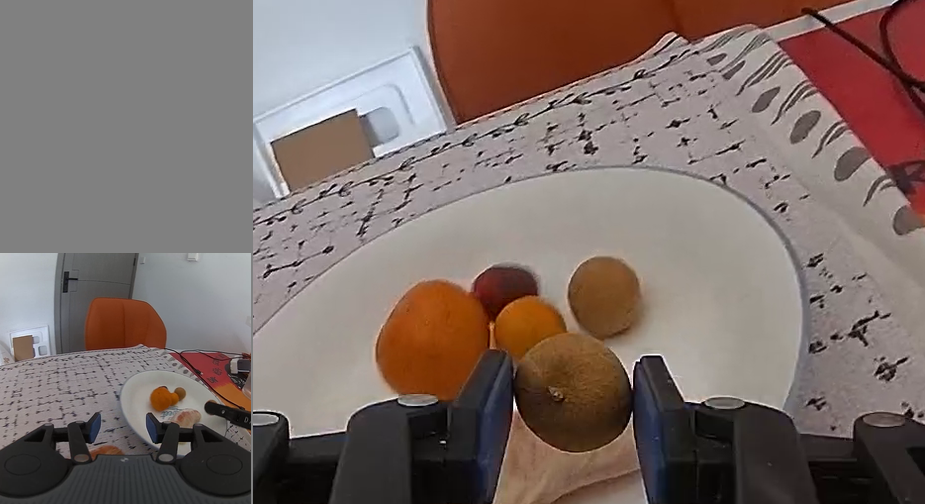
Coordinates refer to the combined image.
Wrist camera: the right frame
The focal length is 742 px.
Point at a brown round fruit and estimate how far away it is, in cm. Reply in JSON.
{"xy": [603, 296], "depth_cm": 24.1}
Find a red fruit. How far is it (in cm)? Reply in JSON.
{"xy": [503, 283], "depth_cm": 25.3}
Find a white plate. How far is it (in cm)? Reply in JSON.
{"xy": [716, 231], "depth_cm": 23.4}
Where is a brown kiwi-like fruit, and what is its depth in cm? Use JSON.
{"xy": [571, 392], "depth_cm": 12.3}
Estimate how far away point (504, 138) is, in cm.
44.0
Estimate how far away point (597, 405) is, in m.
0.123
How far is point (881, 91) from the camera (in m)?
0.347
